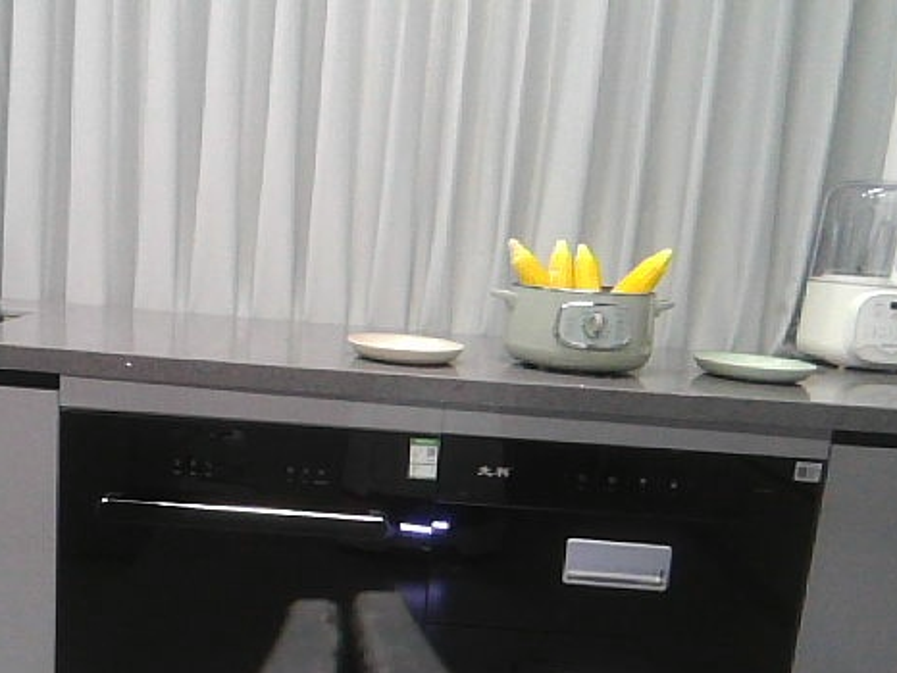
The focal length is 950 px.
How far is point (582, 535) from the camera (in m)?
1.466
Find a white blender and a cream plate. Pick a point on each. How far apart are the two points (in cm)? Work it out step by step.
White blender: pixel (867, 308), depth ≈ 177.9 cm
Cream plate: pixel (387, 347), depth ≈ 160.0 cm
Gap in the image plane ≈ 89.4 cm
Depth gap = 177.9 - 160.0 = 17.9 cm
Total distance = √(gap in the image plane² + depth gap²) = √(89.4² + 17.9²) = 91.2 cm
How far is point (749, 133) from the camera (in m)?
1.926
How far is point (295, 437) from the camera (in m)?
1.433
